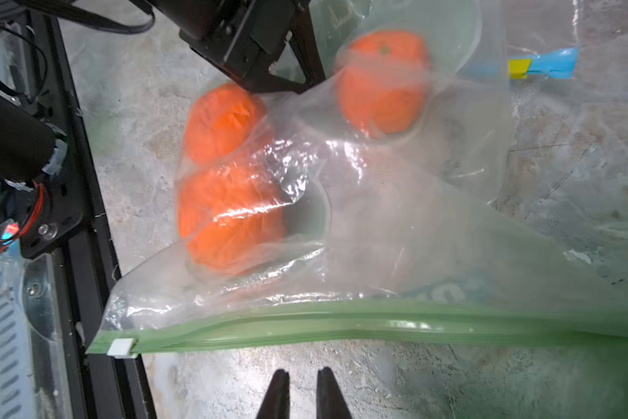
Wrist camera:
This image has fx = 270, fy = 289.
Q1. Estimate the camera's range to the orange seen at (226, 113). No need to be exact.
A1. 7 in.

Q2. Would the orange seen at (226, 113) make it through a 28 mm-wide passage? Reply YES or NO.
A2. NO.

